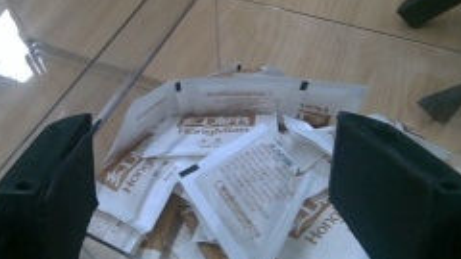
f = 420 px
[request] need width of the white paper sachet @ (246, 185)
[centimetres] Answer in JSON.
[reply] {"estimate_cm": 4.6}
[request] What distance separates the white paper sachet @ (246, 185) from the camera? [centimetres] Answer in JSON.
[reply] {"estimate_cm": 18.2}
